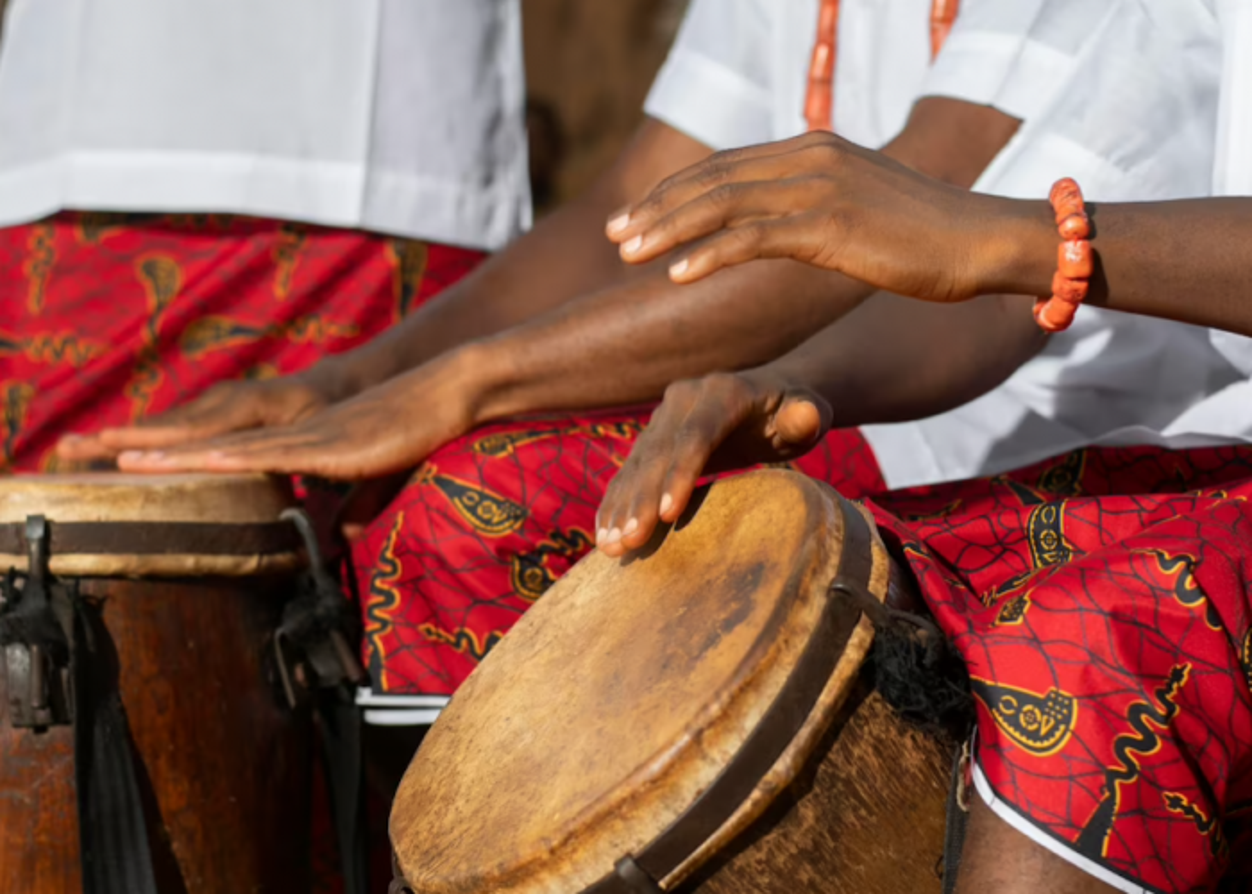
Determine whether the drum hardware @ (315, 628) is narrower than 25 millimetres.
No
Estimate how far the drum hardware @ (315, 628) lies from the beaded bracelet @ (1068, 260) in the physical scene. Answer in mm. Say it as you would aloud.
Four hundred fifty-eight millimetres
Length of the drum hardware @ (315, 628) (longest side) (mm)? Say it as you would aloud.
One hundred millimetres
